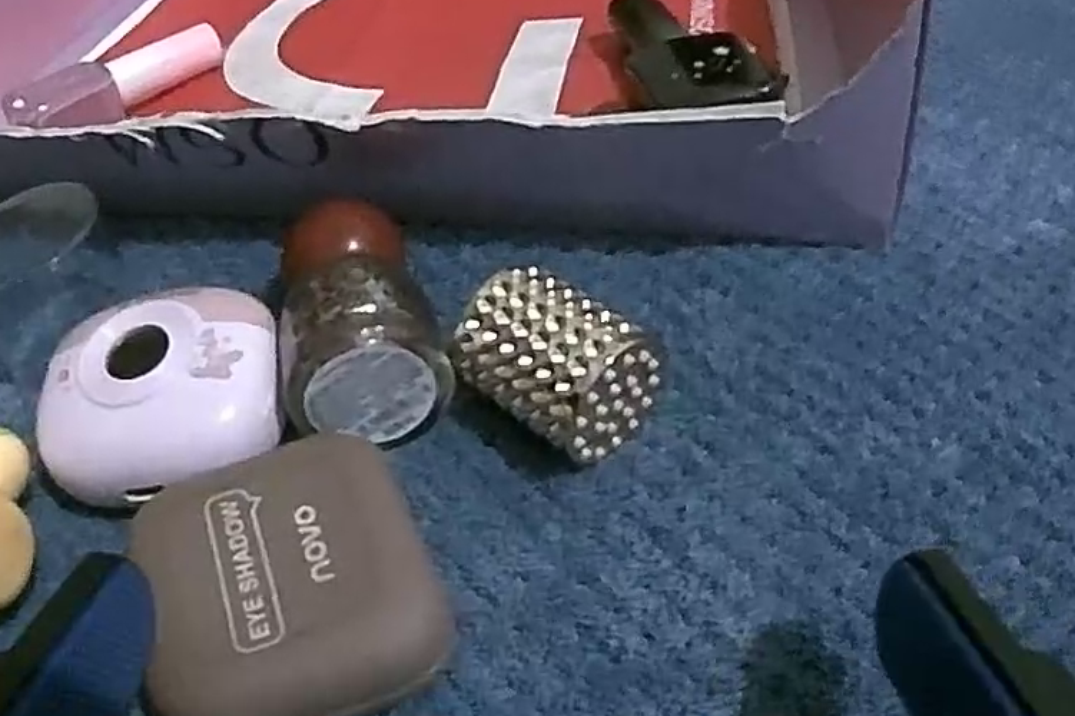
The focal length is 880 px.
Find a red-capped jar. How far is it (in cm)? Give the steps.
Pixel: (361, 325)
Endpoints: (278, 323), (438, 323)
Size in the image = 438 − 278 = 160 px
Physical size ≈ 3.0 cm
Distance = focal length × physical size / size in the image = 880 × 3.0 / 160 = 16.5 cm
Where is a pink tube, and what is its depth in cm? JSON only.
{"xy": [109, 83], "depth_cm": 25.2}
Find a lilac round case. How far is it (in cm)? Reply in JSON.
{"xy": [156, 397], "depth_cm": 14.7}
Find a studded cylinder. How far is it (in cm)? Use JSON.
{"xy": [561, 368], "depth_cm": 14.5}
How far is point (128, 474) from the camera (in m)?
0.145
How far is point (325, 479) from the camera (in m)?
0.136
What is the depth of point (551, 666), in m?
0.127
